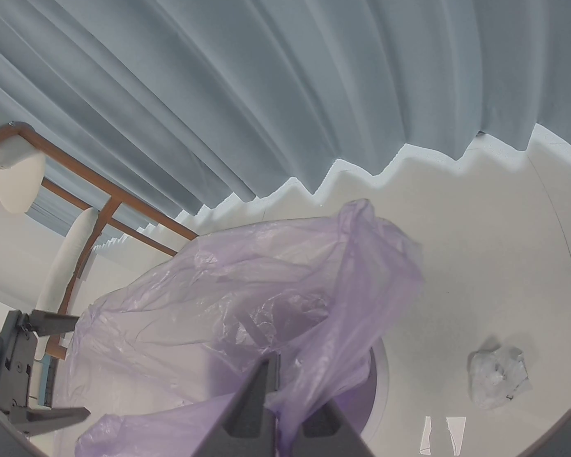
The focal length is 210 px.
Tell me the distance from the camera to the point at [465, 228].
356 mm
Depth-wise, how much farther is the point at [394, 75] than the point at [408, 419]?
111 mm
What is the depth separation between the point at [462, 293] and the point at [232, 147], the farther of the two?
263 mm
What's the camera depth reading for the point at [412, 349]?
311 mm
